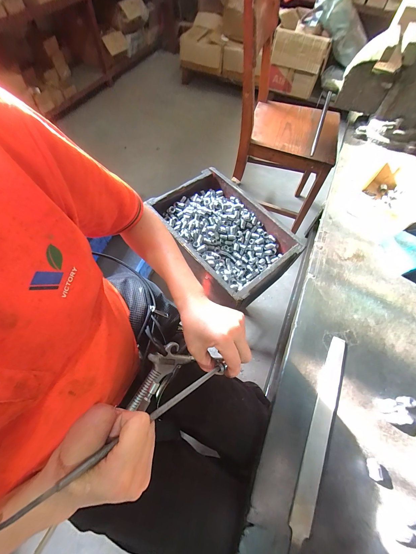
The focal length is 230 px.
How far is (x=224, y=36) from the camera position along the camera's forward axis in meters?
1.854

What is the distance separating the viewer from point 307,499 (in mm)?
276

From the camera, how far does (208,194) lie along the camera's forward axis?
645mm

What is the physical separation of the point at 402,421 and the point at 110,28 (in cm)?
281.8

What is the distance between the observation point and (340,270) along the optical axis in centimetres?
44.8

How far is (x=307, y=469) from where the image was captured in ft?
0.955

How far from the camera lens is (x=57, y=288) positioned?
219 mm

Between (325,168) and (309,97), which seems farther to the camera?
(309,97)

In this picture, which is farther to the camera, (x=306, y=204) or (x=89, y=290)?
(x=306, y=204)

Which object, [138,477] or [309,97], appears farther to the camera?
[309,97]

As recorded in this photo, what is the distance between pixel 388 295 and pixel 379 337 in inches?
3.66

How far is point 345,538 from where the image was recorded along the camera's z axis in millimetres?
262

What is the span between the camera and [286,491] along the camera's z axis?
282 millimetres

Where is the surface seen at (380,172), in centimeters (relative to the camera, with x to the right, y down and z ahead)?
(42.0, -25.4, 55.3)

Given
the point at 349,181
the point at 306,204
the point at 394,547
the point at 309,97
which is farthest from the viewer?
the point at 309,97

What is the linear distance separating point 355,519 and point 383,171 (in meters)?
0.661

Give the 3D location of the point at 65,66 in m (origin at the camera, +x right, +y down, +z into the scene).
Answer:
(-1.133, -1.680, 1.809)

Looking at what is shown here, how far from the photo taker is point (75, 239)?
23.1cm

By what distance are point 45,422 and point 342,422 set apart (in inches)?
14.96

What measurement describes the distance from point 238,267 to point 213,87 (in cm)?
234.8

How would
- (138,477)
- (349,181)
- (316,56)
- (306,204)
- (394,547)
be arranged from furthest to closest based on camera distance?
(316,56) → (306,204) → (349,181) → (394,547) → (138,477)

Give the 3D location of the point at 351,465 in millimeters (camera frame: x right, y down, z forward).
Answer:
(191, 252, 300)

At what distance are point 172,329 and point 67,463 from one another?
0.973 ft
